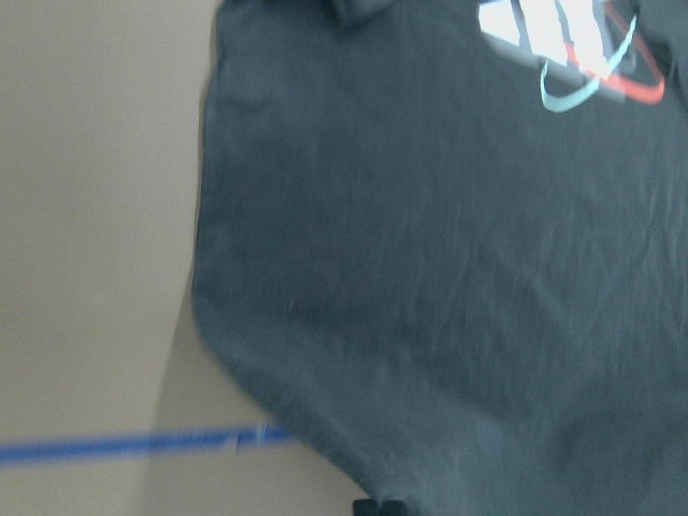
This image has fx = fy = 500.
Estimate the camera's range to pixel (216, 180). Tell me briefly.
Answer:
Approximately 301 mm.
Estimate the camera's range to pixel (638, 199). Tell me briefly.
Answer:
Approximately 436 mm.
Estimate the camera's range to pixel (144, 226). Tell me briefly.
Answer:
Approximately 284 mm.
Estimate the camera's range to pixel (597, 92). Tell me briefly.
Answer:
Approximately 433 mm.
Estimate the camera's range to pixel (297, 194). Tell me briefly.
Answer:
Approximately 320 mm.
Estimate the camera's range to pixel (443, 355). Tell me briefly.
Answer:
Approximately 351 mm.
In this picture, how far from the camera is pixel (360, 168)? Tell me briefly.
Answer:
Around 341 mm.
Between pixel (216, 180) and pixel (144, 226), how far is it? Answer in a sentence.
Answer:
My estimate is 50 mm.
